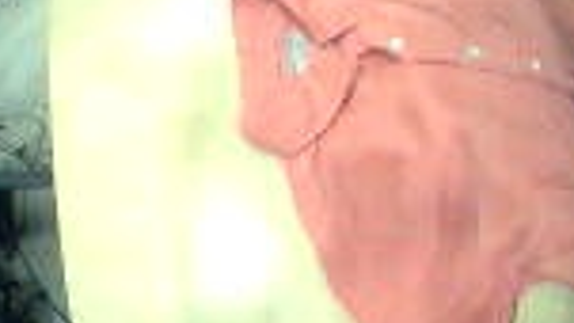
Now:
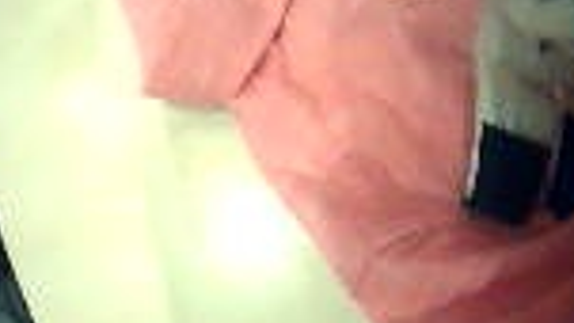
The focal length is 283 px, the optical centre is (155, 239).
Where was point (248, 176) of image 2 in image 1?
[272, 263]
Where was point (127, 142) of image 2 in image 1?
[204, 219]
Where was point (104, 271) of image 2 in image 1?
[158, 289]
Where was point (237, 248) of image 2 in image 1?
[255, 297]
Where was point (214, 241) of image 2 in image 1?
[243, 290]
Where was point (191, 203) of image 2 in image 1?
[235, 266]
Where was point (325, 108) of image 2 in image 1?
[320, 247]
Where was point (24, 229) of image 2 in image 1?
[90, 241]
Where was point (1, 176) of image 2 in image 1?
[79, 195]
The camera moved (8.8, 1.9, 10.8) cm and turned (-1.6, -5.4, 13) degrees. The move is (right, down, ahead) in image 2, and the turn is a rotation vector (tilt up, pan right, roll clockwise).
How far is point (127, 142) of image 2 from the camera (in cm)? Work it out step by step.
Same point in image 1: (204, 219)
Lens distortion: small
Without the rotation = (204, 219) rotated by (1.6, 5.4, -13) degrees = (225, 197)
Disparity in x = 225 - 127 = 98 px
Pixels from centre = 225 - 155 = 70 px
Depth = (focal length * move right - pixels from centre * move ahead) / disparity = (283 * 8.8 - 70 * 10.8) / 98 = (2490.4 - 756) / 98 = 1734.4 / 98 = 17.7 cm
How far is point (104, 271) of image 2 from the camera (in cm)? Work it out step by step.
Same point in image 1: (158, 289)
Lens distortion: small
Without the rotation = (158, 289) rotated by (1.6, 5.4, -13) degrees = (195, 276)
Disparity in x = 195 - 104 = 91 px
Pixels from centre = 195 - 155 = 40 px
Depth = (focal length * move right - pixels from centre * move ahead) / disparity = (283 * 8.8 - 40 * 10.8) / 91 = (2490.4 - 432) / 91 = 2058.4 / 91 = 22.6 cm
